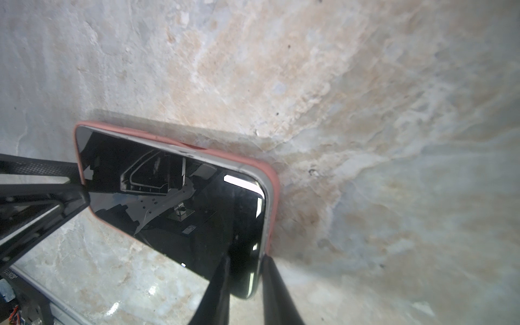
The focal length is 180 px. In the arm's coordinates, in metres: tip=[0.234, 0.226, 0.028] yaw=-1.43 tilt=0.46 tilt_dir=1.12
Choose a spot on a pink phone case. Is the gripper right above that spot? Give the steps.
Pink phone case: pixel (260, 165)
Spot straight below the gripper: (244, 266)
Gap right in the image: about 0.005 m
Gap up in the image: about 0.049 m
Image right, in the arm's axes = (cos(yaw), sin(yaw)) = (cos(-1.43), sin(-1.43)) = (0.140, -0.990)
Image up, in the arm's axes = (-sin(yaw), cos(yaw)) = (0.990, 0.140)
Move = gap right * image right + gap up * image up = 0.005 * (0.140, -0.990) + 0.049 * (0.990, 0.140) = (0.049, 0.002) m
New position = tip + move = (0.234, 0.226) + (0.049, 0.002) = (0.283, 0.228) m
Distance to move = sqrt(0.049^2 + 0.002^2) = 0.049 m
Lined up (within 0.02 m)? 0.049 >= 0.02, so no
